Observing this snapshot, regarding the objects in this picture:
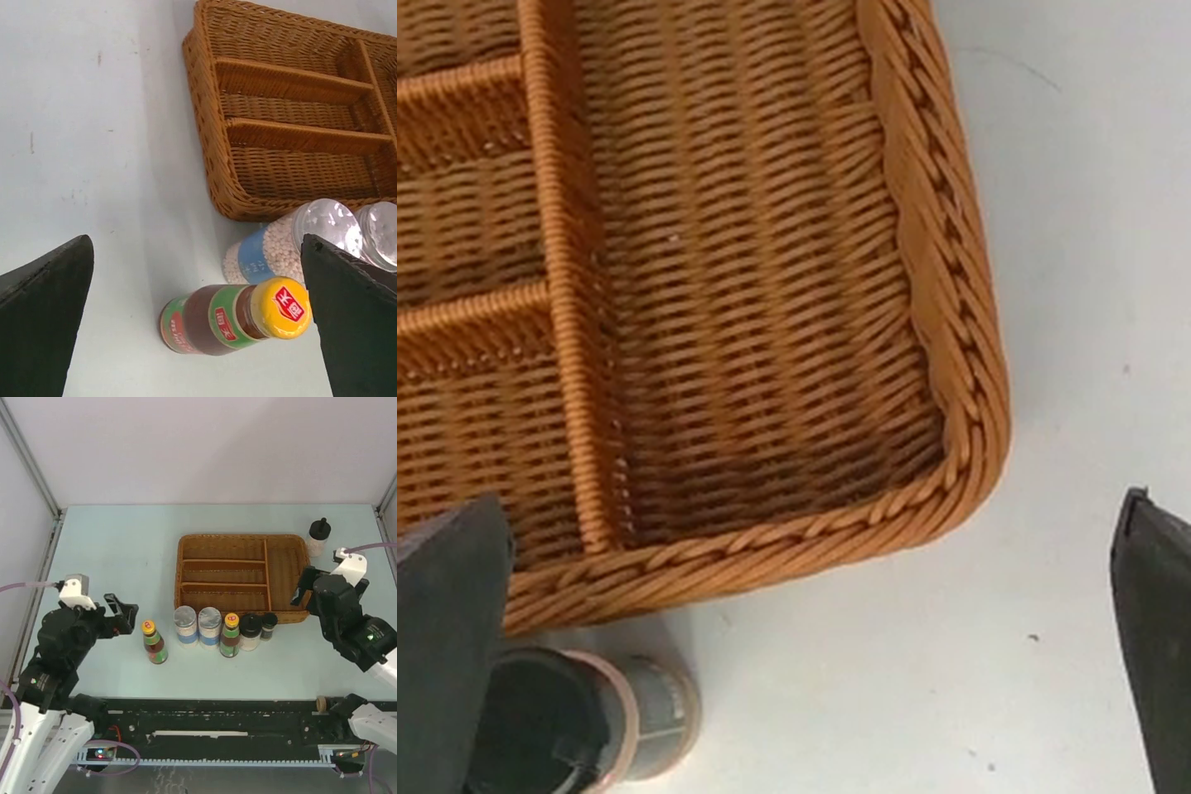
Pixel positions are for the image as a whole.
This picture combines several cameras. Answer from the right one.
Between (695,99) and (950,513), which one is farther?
(695,99)

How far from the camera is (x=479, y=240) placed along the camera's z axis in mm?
414

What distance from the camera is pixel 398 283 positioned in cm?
41.5

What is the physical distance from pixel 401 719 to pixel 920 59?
0.920 ft

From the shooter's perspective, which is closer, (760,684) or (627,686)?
(627,686)

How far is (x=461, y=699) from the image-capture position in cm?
13.1

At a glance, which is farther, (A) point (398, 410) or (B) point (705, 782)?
(A) point (398, 410)

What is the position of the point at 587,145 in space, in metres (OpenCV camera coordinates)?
(-0.075, -0.091, 0.398)

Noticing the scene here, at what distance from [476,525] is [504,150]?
309 mm

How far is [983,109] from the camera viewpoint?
1.316 feet

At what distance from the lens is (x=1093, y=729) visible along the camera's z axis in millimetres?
340

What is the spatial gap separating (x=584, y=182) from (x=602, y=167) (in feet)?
0.09

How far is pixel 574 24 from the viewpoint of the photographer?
0.42 metres

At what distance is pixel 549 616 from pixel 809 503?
0.314ft

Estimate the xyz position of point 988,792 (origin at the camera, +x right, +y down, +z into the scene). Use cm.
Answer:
(6.2, 12.5, 34.1)

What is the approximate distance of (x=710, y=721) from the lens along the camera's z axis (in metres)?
0.36

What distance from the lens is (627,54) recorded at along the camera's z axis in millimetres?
422
